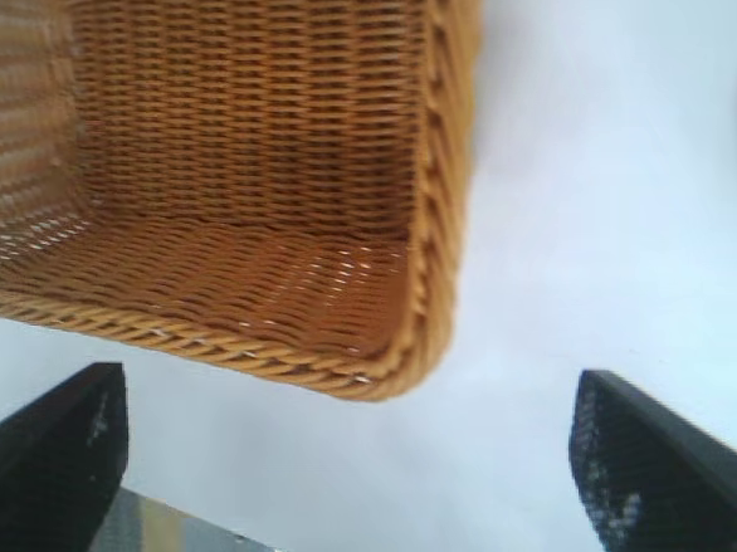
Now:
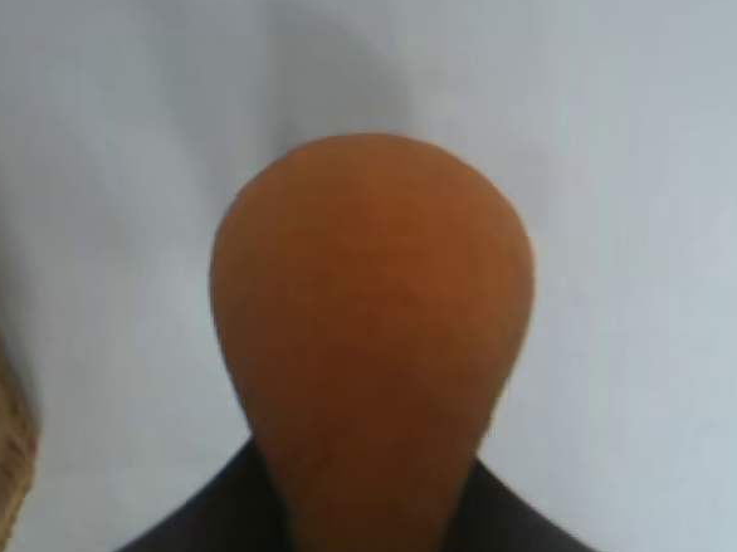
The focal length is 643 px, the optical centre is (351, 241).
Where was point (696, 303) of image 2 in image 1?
out of view
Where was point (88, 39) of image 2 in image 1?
out of view
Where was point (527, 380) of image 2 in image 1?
out of view
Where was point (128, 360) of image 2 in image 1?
[569, 154]
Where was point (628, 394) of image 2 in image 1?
out of view
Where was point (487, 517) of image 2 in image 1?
on the gripper
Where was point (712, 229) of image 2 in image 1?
out of view
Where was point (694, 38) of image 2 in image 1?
out of view
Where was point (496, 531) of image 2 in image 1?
on the gripper
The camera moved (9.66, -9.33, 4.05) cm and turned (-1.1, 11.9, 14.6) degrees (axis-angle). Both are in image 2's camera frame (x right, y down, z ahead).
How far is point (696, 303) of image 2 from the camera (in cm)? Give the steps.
In image 1: out of view, so can't triangulate
Depth ≈ 18.4 cm
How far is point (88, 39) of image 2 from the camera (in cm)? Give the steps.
In image 1: out of view, so can't triangulate
Depth ≈ 18.8 cm
